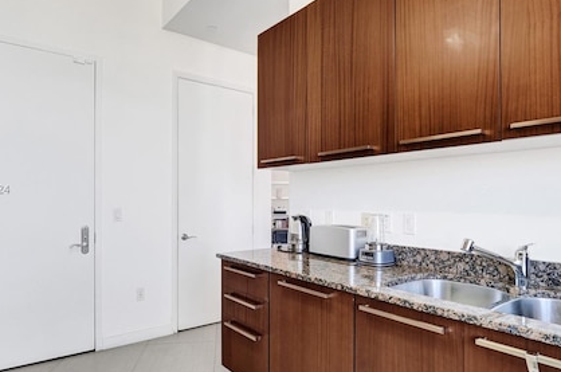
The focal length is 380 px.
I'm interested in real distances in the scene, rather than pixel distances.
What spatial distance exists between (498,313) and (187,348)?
253 centimetres

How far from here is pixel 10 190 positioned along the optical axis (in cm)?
263

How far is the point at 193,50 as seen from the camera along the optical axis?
3.58 m

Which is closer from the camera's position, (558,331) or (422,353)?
(558,331)

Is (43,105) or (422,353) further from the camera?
(43,105)

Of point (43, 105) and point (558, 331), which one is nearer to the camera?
point (558, 331)

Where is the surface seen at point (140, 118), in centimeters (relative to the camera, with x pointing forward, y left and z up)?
(323, 120, 57)

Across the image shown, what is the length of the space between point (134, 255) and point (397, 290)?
7.78 feet

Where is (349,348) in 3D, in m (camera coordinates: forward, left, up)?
(1.61, -0.29, -0.68)

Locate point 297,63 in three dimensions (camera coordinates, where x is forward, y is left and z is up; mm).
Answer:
(2369, -99, 748)

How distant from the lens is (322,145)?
2.21m

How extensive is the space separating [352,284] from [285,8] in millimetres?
2253

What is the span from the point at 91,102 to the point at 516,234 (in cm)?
295

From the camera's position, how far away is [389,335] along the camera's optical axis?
145 centimetres

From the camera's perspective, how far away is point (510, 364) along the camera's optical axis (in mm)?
1129

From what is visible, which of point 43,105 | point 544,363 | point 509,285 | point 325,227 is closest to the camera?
point 544,363

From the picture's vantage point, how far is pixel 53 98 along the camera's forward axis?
9.23 ft

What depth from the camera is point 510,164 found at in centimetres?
172

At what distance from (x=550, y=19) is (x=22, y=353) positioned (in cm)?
351

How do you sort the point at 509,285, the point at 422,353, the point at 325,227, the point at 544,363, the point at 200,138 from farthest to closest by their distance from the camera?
the point at 200,138
the point at 325,227
the point at 509,285
the point at 422,353
the point at 544,363

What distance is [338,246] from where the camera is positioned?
220 cm

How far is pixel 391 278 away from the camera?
5.75 ft

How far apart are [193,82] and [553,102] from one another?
9.59ft
